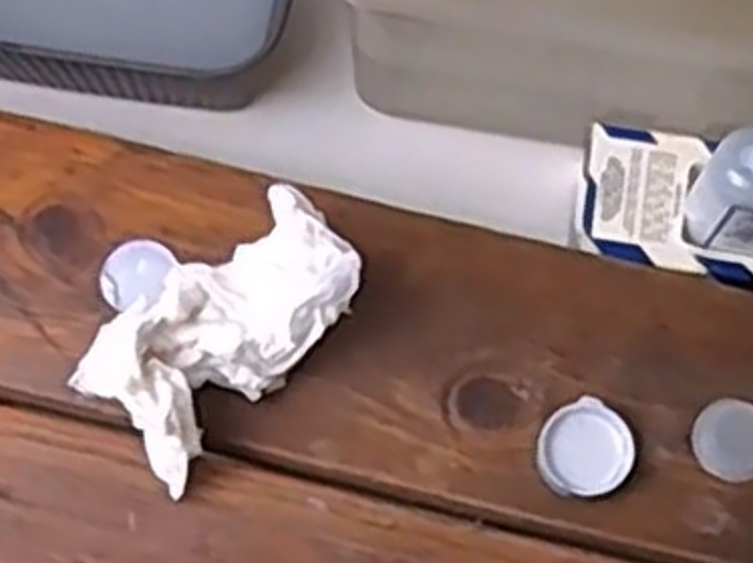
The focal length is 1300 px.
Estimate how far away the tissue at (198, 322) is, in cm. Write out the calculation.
Opposite edges: (320, 213), (130, 424)
Actual size ≈ 9.2 cm
Size in pixels = √((320 - 130)² + (424 - 213)²) = 284 px
Distance from the camera = focal length × actual size / size in pixels = 1300 × 9.2 / 284 = 42.1 cm
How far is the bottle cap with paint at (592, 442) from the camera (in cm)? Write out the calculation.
Opposite edges: (586, 396), (586, 500)
Actual size ≈ 3.5 cm
Size in pixels = 500 - 396 = 104 px
Distance from the camera = focal length × actual size / size in pixels = 1300 × 3.5 / 104 = 43.8 cm
